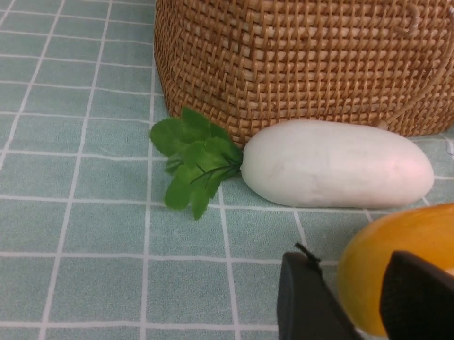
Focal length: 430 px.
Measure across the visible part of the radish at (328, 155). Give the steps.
Real span ≈ 16.0 cm
Opposite edges: (167, 164), (420, 150)
Apparent span = √((420 - 167)² + (164 - 150)²) = 253 px
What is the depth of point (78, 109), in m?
0.322
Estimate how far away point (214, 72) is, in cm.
27.8
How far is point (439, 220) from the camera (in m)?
0.212
